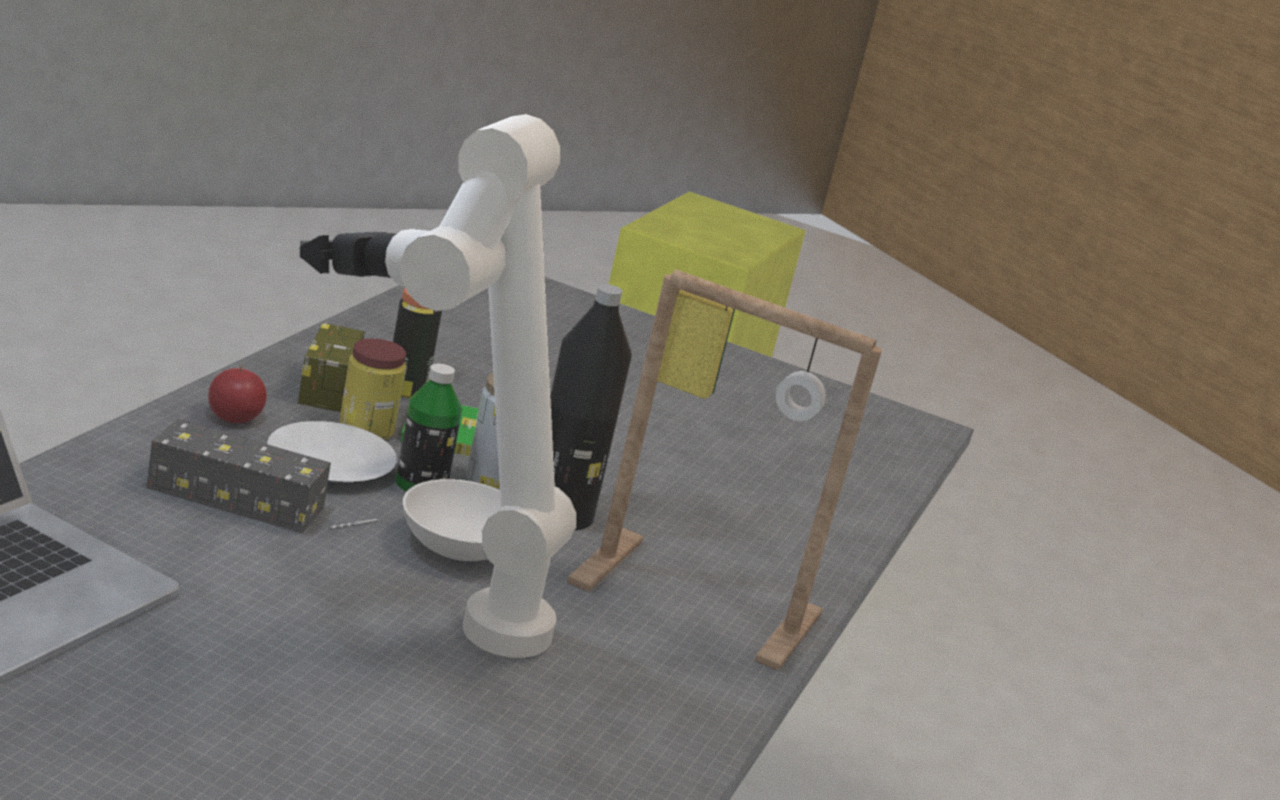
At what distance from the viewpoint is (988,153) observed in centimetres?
607.9

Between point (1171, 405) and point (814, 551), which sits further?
point (1171, 405)

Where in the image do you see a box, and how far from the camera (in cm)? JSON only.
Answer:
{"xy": [327, 367], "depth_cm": 232.0}

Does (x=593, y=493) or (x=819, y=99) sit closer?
(x=593, y=493)

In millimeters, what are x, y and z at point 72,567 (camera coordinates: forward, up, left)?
(1839, -177, 601)

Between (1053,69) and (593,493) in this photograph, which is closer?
(593,493)

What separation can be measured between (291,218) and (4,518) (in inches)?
145.05

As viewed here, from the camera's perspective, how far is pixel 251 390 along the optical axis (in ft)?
7.284

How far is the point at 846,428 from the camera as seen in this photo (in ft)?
6.349

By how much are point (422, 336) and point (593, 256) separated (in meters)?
3.420

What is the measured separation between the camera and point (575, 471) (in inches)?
84.45

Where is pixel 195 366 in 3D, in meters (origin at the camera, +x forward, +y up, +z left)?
(4.364, 0.084, 1.117)

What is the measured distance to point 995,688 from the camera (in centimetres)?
376.1

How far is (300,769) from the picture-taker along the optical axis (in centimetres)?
163.5

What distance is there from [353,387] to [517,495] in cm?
50.3

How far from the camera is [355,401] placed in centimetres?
226.0

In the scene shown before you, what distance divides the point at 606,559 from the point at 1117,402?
3825 millimetres

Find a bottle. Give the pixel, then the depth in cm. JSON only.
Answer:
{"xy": [588, 401], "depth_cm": 210.7}

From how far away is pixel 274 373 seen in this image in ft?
7.919
